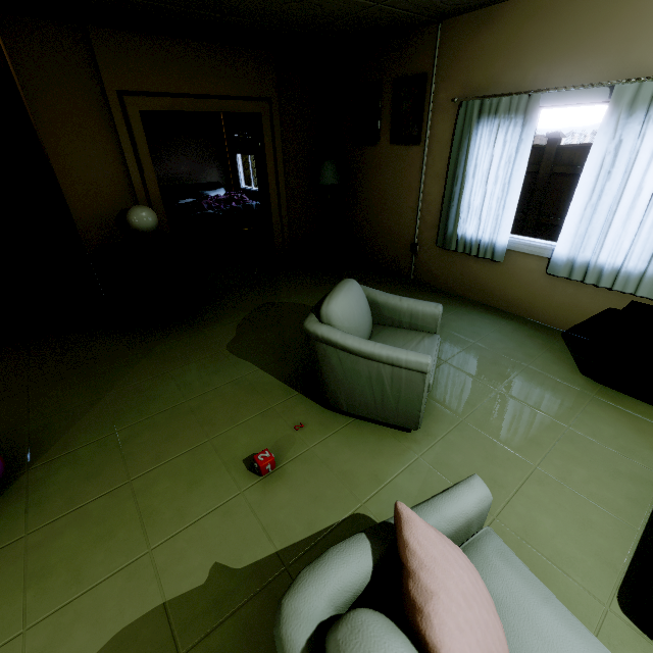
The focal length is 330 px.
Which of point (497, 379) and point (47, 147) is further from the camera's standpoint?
point (47, 147)

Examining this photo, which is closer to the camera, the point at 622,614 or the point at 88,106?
the point at 622,614

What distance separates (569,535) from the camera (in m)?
1.67

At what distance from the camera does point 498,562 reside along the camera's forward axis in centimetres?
115

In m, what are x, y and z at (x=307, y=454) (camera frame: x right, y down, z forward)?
(-0.12, 0.84, 2.14)

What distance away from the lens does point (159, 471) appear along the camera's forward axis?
205 cm

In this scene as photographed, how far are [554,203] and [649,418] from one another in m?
6.42

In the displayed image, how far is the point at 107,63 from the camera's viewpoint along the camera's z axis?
3.29 metres

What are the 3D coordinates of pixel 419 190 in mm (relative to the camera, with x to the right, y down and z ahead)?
(1194, -1742, 4176)

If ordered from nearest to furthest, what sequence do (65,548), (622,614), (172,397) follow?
(622,614) < (65,548) < (172,397)

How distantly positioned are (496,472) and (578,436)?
721 mm

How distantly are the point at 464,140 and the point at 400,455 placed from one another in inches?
130

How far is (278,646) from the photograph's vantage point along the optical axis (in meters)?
0.79

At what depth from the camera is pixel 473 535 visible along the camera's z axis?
1249mm

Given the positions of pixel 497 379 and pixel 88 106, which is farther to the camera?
pixel 88 106

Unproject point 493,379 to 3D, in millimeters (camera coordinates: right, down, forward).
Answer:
(1404, 442, 2748)

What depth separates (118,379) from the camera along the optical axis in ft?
9.43

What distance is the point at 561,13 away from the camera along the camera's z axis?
2.64 meters

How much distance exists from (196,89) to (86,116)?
1.22m

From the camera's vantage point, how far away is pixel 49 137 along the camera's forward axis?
3.26 m

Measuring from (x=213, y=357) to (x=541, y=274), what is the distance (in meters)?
3.42

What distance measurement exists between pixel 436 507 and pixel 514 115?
3547 millimetres

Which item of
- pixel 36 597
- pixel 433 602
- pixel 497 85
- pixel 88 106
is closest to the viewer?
pixel 433 602
